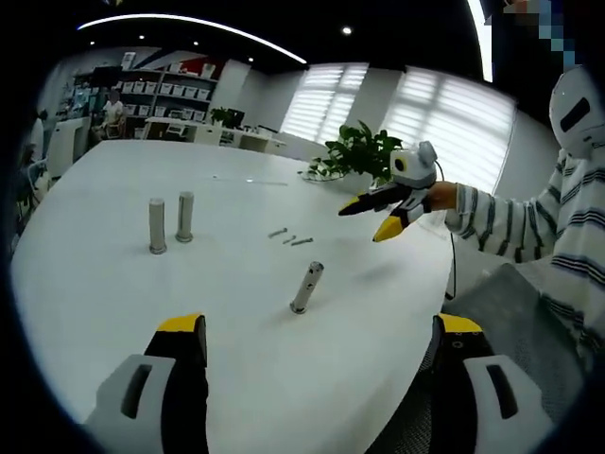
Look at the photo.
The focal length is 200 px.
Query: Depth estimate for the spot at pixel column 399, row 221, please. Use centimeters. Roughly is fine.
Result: 27 cm
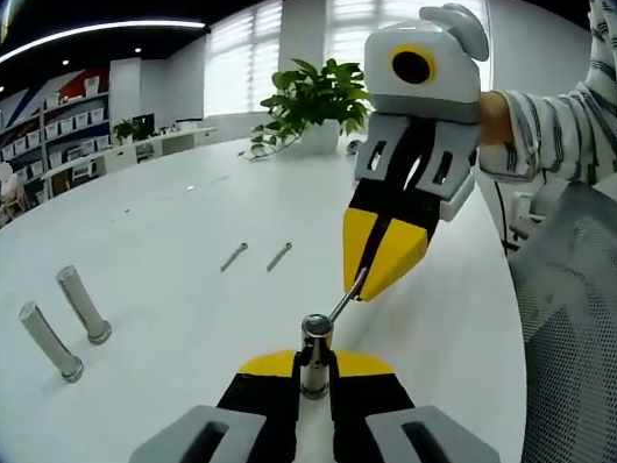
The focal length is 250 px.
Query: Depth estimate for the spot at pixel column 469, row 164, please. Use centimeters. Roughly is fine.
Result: 12 cm
